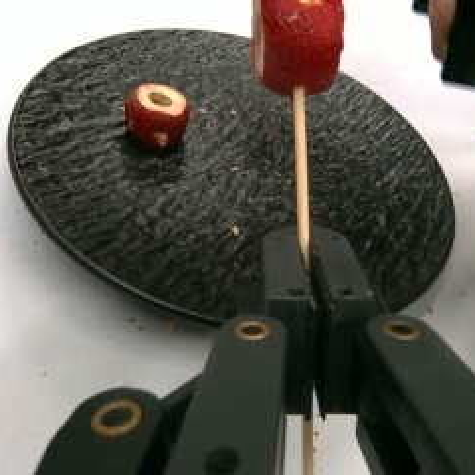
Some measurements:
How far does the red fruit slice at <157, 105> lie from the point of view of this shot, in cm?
19.2
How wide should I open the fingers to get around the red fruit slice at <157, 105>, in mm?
29
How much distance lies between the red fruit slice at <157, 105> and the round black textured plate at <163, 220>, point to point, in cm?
5.6
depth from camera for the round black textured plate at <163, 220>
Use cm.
17.3
